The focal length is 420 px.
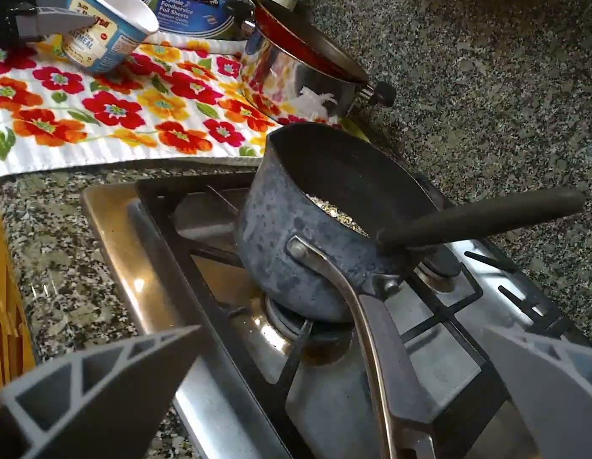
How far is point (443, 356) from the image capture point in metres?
0.378

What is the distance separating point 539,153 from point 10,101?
67.7 cm

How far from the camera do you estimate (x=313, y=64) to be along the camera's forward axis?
556 mm

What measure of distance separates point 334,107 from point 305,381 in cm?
43.0

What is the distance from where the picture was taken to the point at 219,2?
669 mm

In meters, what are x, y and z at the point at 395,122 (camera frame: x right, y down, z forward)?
(0.186, -0.204, 0.760)

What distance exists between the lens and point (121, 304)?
29.6 cm

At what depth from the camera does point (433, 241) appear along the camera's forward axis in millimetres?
220

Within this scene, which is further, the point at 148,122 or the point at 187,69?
the point at 187,69

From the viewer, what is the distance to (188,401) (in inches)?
10.23

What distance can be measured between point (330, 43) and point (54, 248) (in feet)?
1.821

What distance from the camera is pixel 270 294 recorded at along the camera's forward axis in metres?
0.306

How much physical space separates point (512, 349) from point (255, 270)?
23.3 cm

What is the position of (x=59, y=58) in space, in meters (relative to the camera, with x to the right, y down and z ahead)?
(-0.288, -0.205, 0.482)

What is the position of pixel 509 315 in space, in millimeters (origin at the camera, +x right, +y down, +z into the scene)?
(266, 110, 486)

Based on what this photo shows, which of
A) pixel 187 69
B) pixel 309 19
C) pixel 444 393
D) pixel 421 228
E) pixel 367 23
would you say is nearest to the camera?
pixel 421 228

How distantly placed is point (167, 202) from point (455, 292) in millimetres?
335

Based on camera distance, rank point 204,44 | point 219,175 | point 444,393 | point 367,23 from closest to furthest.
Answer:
point 444,393 → point 219,175 → point 204,44 → point 367,23

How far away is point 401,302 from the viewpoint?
0.412 m

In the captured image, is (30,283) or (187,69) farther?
(187,69)

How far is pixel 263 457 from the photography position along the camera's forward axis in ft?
0.822

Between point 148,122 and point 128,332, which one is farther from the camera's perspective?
point 148,122

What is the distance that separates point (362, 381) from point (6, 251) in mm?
289
